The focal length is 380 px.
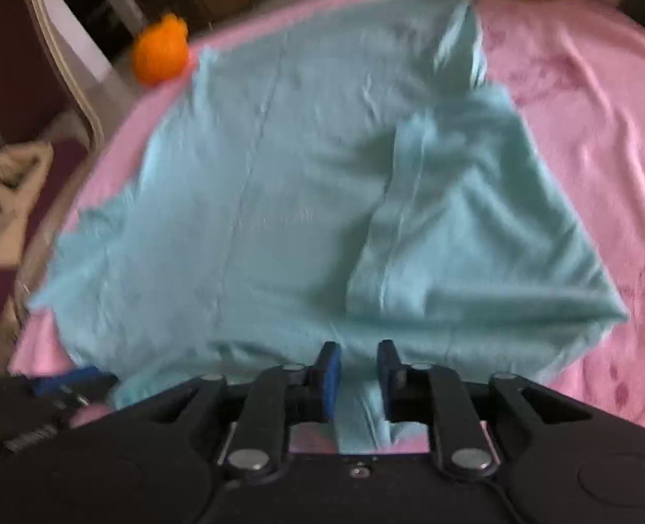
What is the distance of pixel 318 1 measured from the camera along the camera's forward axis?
47.3 cm

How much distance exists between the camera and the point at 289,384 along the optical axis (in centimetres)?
9.2

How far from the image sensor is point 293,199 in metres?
0.254

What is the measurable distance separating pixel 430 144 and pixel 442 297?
10.4 cm

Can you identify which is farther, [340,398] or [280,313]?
[280,313]

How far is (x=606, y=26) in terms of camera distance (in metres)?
0.231

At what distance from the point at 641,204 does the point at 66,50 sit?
4.032 metres

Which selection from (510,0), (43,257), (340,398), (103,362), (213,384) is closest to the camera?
(213,384)

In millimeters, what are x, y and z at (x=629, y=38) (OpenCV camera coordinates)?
(269, -205, 212)

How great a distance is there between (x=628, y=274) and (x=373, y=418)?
0.142 meters

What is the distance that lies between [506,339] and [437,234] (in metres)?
0.065

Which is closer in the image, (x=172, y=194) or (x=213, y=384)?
(x=213, y=384)

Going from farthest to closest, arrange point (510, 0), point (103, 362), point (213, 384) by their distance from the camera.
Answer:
point (510, 0) → point (103, 362) → point (213, 384)

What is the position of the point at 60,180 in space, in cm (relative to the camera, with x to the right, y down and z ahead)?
(-40.0, -12.0, 46.6)

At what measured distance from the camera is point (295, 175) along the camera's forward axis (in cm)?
26.6

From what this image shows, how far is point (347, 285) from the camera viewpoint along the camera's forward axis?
7.97 inches

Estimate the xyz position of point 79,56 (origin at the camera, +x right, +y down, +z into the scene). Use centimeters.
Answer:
(-231.7, -187.3, 261.5)

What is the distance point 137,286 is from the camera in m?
0.276

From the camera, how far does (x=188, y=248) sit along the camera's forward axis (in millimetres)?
273

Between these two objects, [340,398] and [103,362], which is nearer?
[340,398]

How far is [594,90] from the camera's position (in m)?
0.205

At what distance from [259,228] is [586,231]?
20.0cm

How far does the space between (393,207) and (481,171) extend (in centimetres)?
5.5
